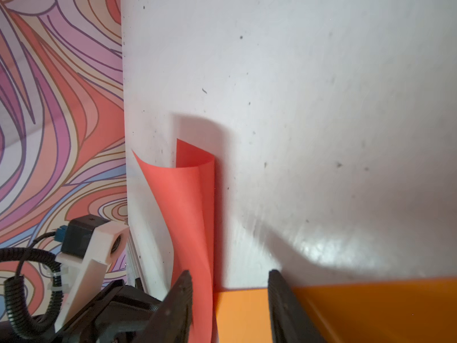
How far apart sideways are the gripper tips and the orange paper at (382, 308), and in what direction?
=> 4.8 centimeters to the right or so.
